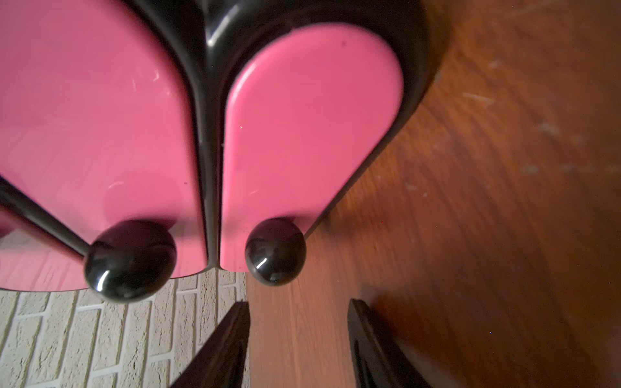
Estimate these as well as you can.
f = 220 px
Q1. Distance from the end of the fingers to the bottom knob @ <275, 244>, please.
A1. 32 millimetres.

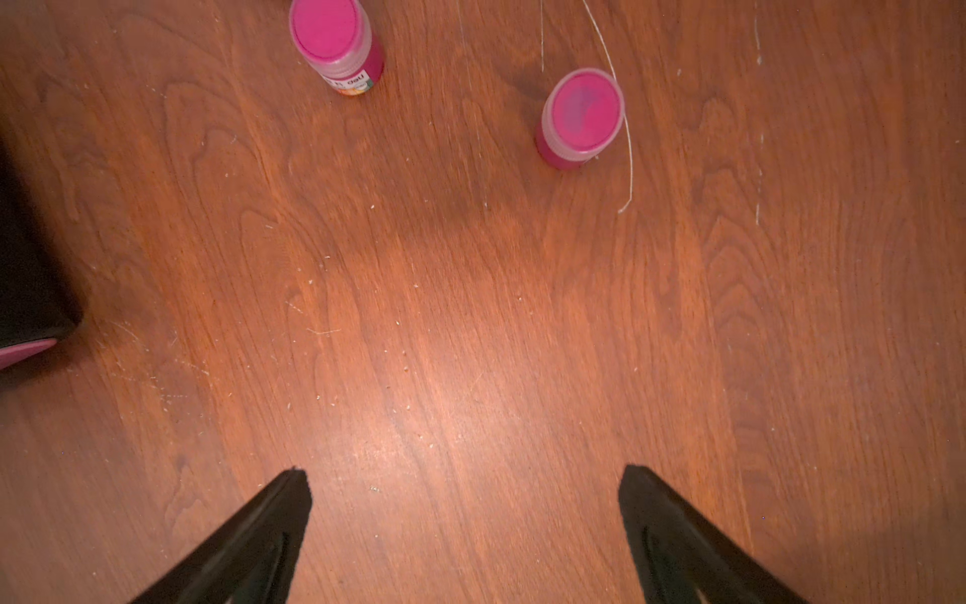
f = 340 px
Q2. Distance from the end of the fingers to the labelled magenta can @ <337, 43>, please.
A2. 175 millimetres.

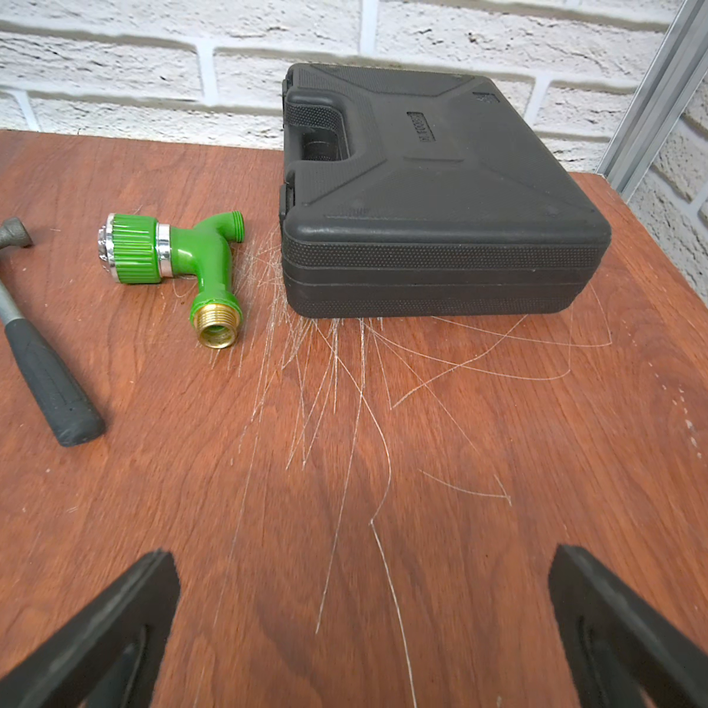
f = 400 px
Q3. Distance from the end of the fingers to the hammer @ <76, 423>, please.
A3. 154 millimetres.

